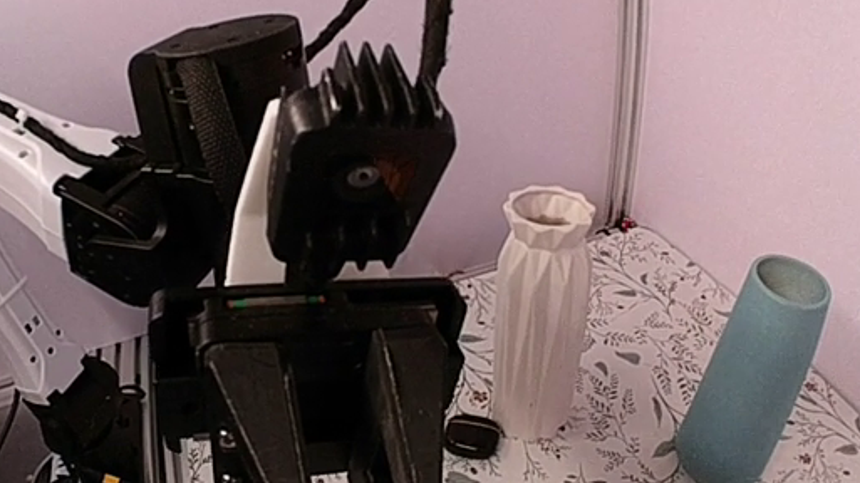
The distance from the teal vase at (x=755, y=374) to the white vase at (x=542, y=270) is 194 mm.
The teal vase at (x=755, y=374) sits 366 mm from the camera.
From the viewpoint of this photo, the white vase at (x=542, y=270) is 411 mm away.
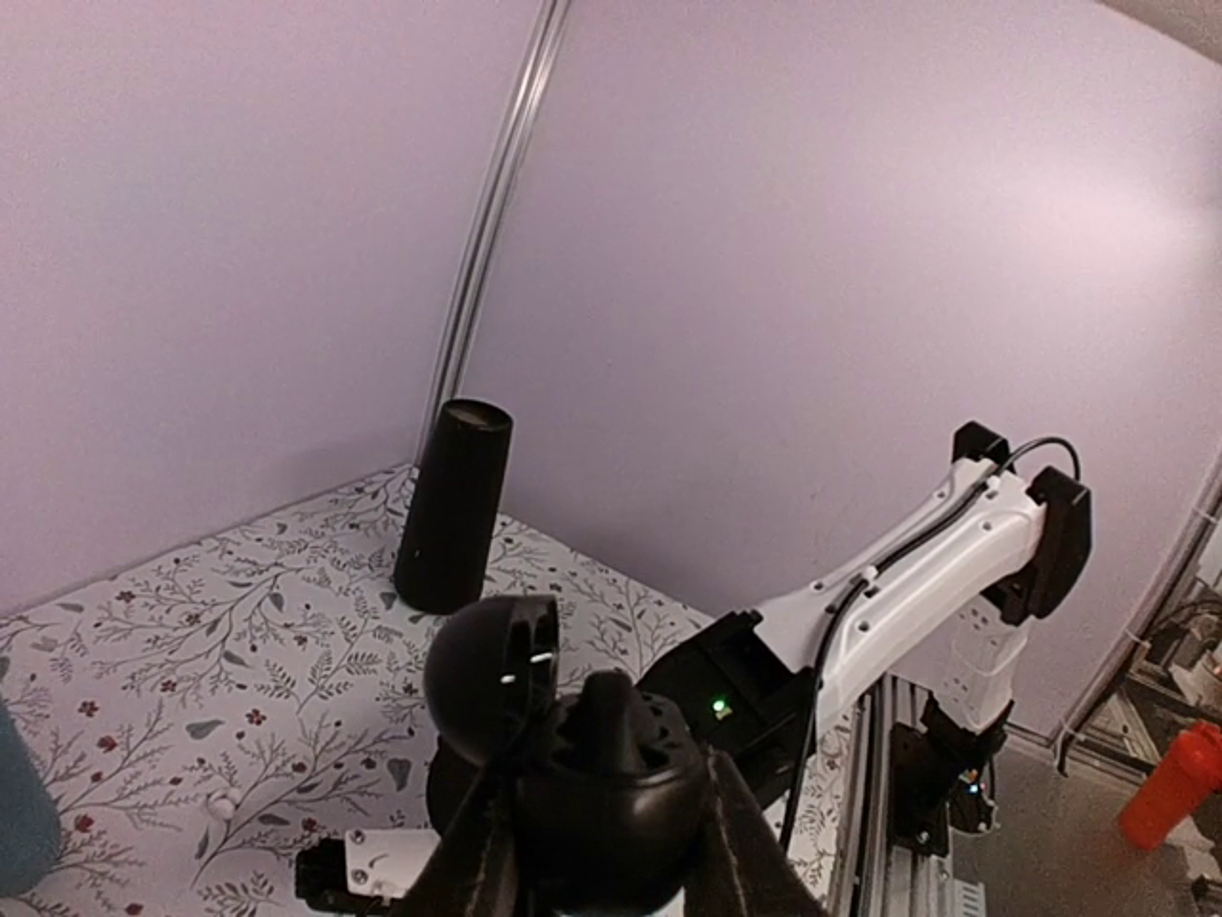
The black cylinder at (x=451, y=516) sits 609 mm from the camera.
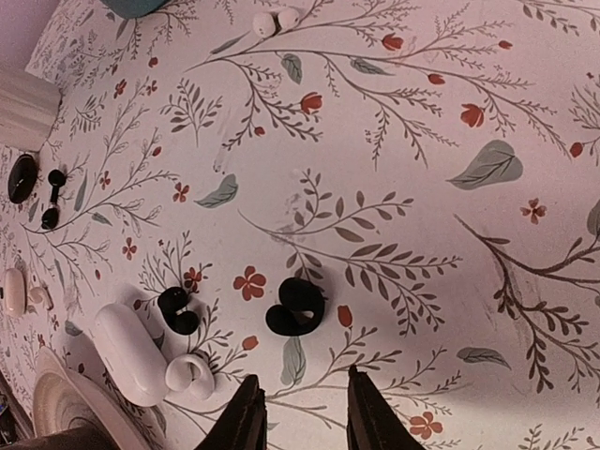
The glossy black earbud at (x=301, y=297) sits 131 mm from the camera.
